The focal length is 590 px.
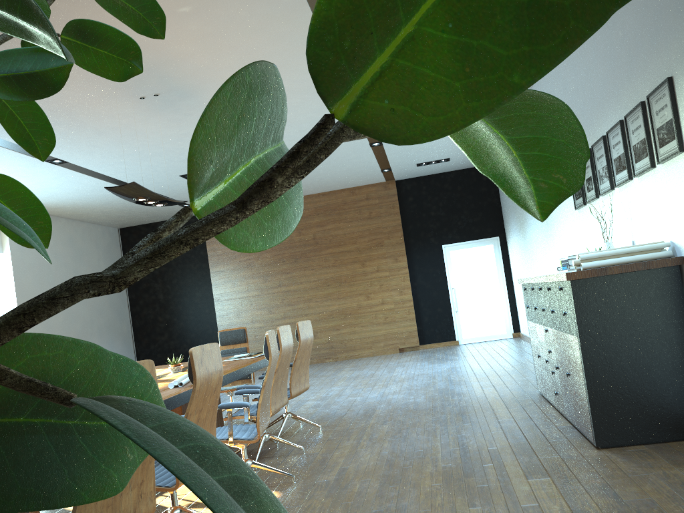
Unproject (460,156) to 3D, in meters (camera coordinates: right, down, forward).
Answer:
(2.29, -2.46, 11.42)

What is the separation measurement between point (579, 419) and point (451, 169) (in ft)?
28.9

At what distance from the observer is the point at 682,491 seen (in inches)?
123

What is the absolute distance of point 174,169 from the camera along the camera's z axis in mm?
9393

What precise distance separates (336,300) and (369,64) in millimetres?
12647

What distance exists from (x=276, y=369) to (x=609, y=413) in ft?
8.38

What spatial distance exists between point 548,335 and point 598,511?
7.78 feet

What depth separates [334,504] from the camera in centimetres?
372

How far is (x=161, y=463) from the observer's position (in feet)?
0.81

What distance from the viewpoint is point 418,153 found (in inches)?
419

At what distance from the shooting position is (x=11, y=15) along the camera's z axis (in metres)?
0.52

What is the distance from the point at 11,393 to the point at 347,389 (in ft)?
27.1

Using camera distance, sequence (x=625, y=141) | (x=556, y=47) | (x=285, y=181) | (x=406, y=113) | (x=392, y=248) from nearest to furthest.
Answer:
1. (x=556, y=47)
2. (x=406, y=113)
3. (x=285, y=181)
4. (x=625, y=141)
5. (x=392, y=248)

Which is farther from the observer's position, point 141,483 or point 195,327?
point 195,327

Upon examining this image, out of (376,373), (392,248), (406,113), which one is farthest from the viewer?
(392,248)

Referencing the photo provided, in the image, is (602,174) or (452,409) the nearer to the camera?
(602,174)

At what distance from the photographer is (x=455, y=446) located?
467 centimetres

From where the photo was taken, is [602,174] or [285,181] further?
[602,174]

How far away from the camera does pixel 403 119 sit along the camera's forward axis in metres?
0.33

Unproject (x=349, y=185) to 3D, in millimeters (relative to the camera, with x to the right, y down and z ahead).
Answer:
(165, -2110, 12677)

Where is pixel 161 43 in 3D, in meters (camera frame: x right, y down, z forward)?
(-1.58, -2.10, 5.17)

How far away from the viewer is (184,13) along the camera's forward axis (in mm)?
4728

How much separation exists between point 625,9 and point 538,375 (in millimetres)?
3440
